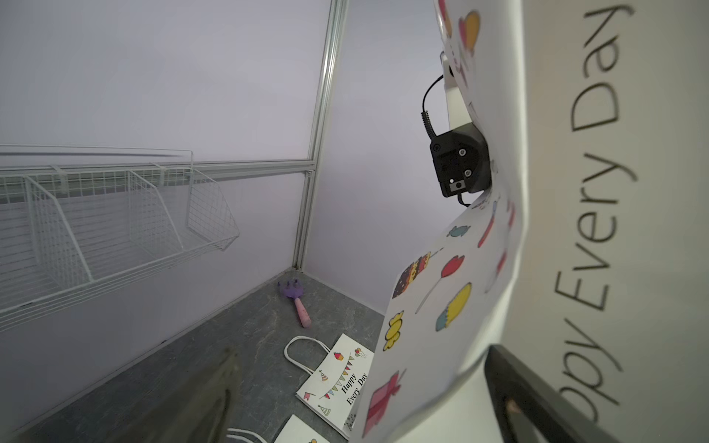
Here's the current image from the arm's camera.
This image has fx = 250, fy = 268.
<question>What's the range from the camera to the point at x=153, y=366?</question>
<answer>about 52.6 cm</answer>
<question>Find the distance between the point at x=123, y=389 and the camera.</question>
<answer>about 47.5 cm</answer>
<question>What's the distance to the point at x=347, y=344 from the camera position?</question>
<answer>about 68.3 cm</answer>
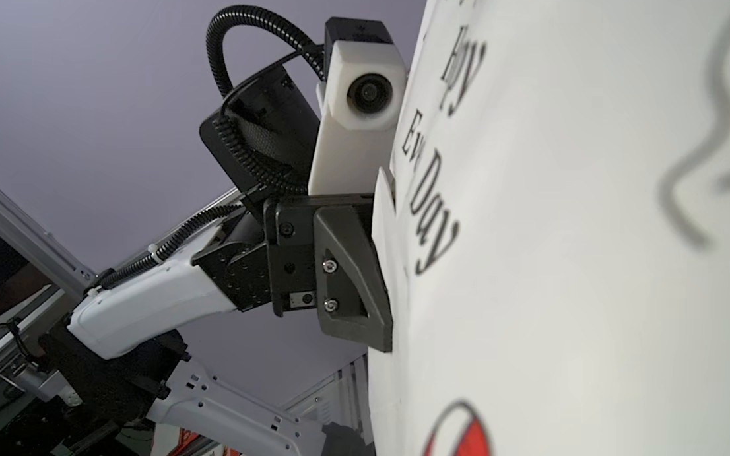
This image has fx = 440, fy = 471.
<question>What's the range from the camera to the point at x=38, y=150?</question>
<answer>about 69.9 cm</answer>
<question>Find the distance between the point at x=321, y=193 and the camera.</question>
<answer>about 22.5 cm</answer>
<question>What's the distance to the point at x=51, y=447 from the camera position?</question>
<answer>about 138.7 cm</answer>
